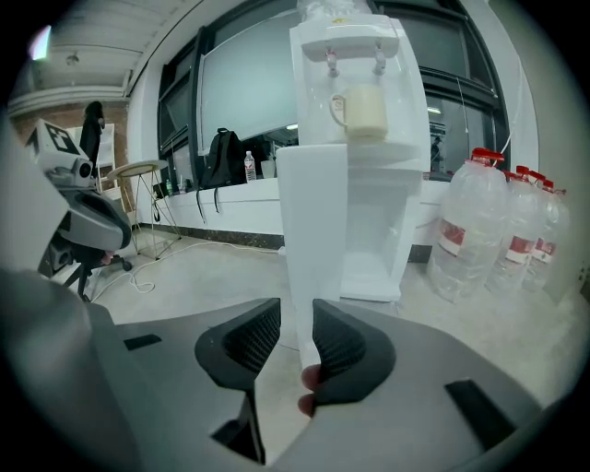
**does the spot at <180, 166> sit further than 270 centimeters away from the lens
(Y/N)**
N

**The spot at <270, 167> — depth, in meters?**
0.764 meters

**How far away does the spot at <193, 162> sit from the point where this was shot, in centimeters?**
115.0 centimeters

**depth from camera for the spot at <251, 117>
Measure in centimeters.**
91.7 centimeters

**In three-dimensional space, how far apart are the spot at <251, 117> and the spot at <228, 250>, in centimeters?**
104.5 centimeters

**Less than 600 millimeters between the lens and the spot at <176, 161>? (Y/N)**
N

